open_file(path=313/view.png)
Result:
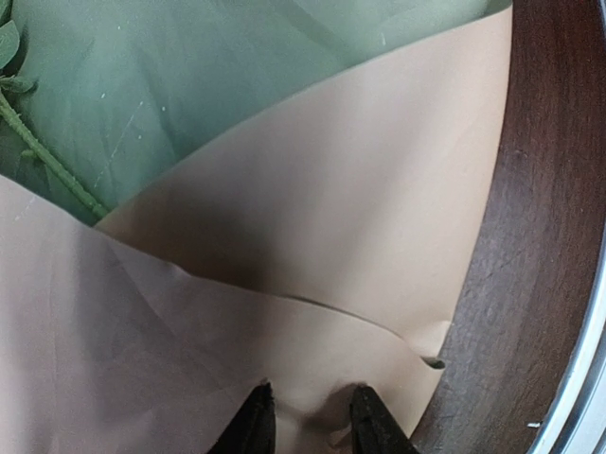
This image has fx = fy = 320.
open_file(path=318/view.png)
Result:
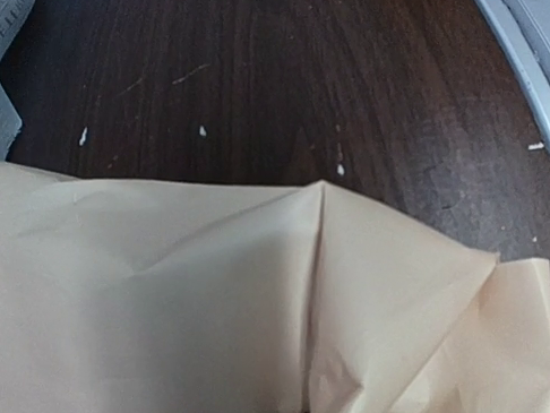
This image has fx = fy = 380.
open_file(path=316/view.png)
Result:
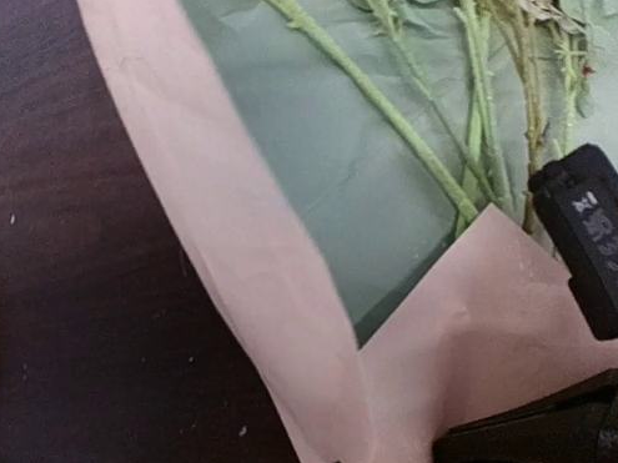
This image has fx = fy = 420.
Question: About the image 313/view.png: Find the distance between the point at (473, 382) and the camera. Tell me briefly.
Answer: Depth: 9.3cm.

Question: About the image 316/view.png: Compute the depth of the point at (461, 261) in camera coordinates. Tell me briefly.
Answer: About 18.1cm.

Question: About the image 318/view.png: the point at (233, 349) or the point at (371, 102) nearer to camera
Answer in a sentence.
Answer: The point at (233, 349) is nearer.

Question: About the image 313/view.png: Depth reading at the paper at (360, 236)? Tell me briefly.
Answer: Close to 9.1cm.

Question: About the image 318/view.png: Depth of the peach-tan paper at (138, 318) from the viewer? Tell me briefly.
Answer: Approximately 11.6cm.

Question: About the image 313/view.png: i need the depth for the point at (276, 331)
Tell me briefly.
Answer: Roughly 9.2cm.

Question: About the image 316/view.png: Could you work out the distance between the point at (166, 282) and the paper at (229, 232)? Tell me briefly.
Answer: Around 4.6cm.

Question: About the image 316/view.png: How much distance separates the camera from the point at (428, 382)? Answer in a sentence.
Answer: The camera is 16.5cm from the point at (428, 382).

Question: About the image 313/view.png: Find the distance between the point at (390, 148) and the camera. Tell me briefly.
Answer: 9.0cm.

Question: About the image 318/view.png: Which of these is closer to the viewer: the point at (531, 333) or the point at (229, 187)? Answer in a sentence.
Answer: It's the point at (531, 333).

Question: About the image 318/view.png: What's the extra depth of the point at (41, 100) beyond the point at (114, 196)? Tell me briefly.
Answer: Roughly 5.0cm.

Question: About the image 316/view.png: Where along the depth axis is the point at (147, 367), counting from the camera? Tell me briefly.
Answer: Somewhere near 18.7cm.

